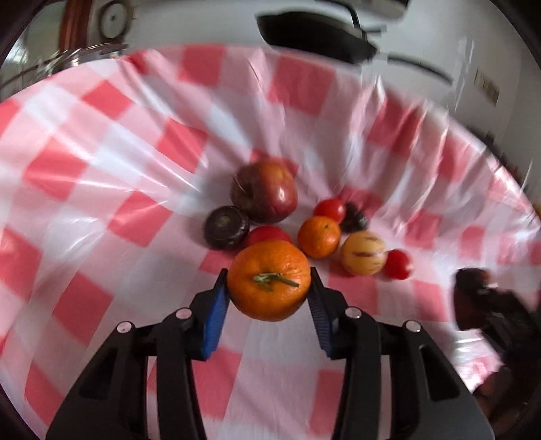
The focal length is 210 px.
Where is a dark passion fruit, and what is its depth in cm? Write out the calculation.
Position in the image: (226, 228)
Edges: (203, 227), (249, 227)
Apparent size = 249 - 203 = 46 px
True size ≈ 4.1 cm
Distance from the camera = focal length · true size / apparent size = 210 · 4.1 / 46 = 18.7 cm
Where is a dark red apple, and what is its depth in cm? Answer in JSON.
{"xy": [263, 190], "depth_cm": 18.0}
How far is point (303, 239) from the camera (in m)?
0.189
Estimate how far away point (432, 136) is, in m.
0.153
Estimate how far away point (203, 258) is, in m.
0.172
